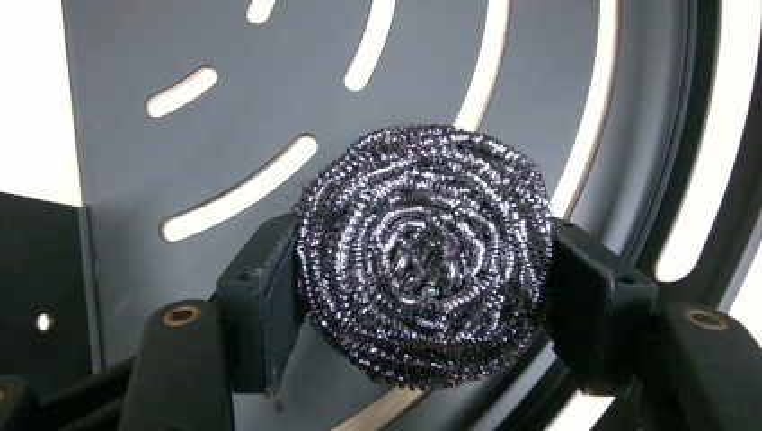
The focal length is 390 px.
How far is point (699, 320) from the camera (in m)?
0.07
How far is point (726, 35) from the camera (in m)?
0.14
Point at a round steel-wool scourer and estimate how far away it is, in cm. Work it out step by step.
Pixel: (425, 239)
Opposite edges: (424, 126), (424, 388)
Apparent size = 388 − 126 = 262 px
True size ≈ 5.5 cm
Distance = focal length × true size ÷ apparent size = 390 × 5.5 ÷ 262 = 8.2 cm
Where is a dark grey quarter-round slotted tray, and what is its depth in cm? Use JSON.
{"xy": [160, 164], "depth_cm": 12.7}
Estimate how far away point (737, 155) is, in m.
0.11
